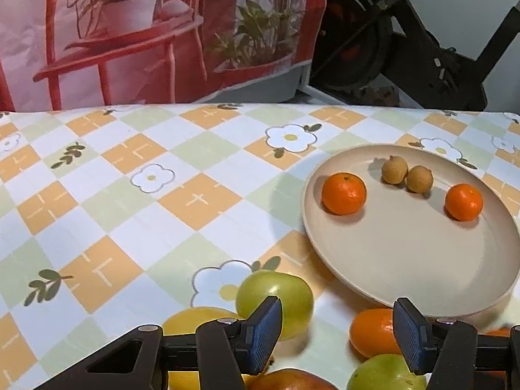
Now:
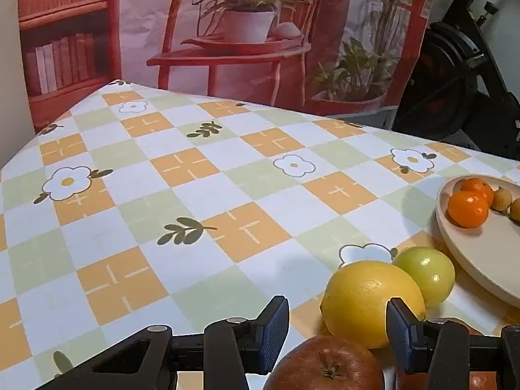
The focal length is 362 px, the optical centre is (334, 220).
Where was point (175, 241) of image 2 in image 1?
[38, 300]
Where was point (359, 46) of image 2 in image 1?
[257, 7]
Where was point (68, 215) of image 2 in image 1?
out of view
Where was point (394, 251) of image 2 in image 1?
[256, 266]
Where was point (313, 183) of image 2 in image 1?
[169, 196]
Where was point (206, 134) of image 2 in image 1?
[69, 160]
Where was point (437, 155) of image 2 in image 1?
[322, 124]
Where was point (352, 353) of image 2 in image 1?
out of view
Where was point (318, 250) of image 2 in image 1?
[171, 281]
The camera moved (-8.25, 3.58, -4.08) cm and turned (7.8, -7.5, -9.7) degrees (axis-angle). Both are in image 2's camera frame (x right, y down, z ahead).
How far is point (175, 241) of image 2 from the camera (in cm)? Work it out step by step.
In image 1: (38, 300)
Lens distortion: too large to triangulate
Depth by eye ~ 25.9 cm
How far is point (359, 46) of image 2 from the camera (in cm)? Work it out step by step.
In image 1: (257, 7)
Lens distortion: too large to triangulate
Depth by eye ~ 103.4 cm
